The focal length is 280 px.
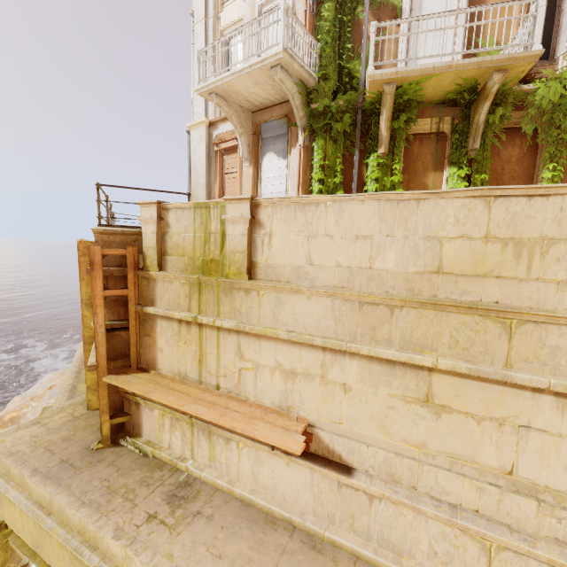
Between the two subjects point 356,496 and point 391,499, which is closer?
point 391,499

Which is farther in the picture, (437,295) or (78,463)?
(78,463)

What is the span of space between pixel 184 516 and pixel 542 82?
1303 centimetres

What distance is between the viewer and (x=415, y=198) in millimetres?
4039

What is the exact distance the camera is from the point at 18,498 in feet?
18.9

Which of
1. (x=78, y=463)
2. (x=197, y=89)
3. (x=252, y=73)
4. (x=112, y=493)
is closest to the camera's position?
(x=112, y=493)

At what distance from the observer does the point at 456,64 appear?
6.38 metres

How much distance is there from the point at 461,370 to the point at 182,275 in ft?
17.0

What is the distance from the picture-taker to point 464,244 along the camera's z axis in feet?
12.6

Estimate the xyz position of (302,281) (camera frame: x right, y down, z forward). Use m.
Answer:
(0.33, -0.04, 4.95)

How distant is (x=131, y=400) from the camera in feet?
22.5

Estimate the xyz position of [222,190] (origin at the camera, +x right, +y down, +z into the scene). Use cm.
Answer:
(-255, -388, 1189)

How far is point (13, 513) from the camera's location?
19.4 feet

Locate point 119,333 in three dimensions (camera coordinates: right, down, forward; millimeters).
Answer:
(-3908, 1190, 6742)

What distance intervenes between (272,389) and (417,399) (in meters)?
2.48

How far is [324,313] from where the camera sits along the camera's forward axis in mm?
4711

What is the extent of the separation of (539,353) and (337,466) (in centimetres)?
336

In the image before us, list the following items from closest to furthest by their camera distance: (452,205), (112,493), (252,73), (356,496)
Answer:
(452,205) < (356,496) < (112,493) < (252,73)

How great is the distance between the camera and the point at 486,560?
3.82 m

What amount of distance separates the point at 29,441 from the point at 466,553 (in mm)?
9066

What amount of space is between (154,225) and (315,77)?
6798 millimetres

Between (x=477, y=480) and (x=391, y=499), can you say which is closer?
(x=477, y=480)

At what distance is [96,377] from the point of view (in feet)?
26.5
